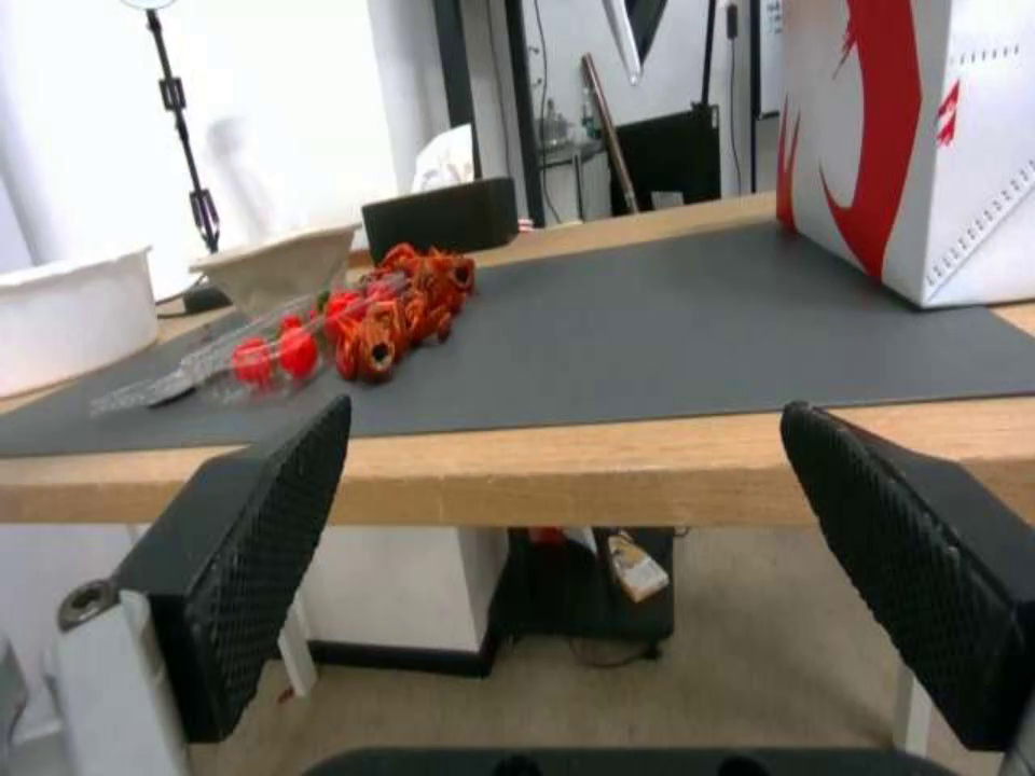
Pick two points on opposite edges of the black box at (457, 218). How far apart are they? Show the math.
Real span: about 23.8 cm
Endpoints: (367, 236), (515, 208)
Span in the image = sqrt((515 - 367)^2 + (236 - 208)^2) = 151 px
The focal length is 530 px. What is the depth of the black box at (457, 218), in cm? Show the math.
Depth = focal length * real span / span in the image = 530 * 23.8 / 151 = 83.5 cm
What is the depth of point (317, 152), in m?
0.926
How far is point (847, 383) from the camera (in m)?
0.237
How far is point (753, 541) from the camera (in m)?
1.396
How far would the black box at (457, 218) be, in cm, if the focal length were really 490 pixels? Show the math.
Depth = focal length * real span / span in the image = 490 * 23.8 / 151 = 77.2 cm
